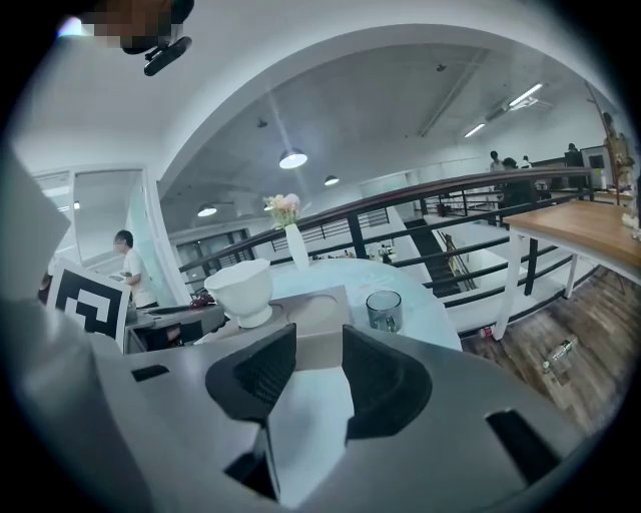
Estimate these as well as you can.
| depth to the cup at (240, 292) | 183 mm. |
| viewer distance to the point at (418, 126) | 3301 mm. |
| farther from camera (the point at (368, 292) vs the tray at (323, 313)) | The point at (368, 292). |
